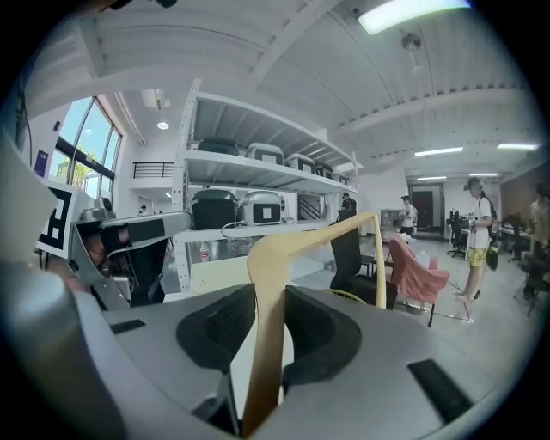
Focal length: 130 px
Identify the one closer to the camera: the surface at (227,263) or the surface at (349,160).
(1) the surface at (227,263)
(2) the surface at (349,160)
1

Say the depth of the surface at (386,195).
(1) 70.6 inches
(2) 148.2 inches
2

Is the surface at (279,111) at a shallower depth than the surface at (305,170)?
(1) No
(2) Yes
1

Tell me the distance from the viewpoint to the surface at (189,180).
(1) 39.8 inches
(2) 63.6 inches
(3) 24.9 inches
1

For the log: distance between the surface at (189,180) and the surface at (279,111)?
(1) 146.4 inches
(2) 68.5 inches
2

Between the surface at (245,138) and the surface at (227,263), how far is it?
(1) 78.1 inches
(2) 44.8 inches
2

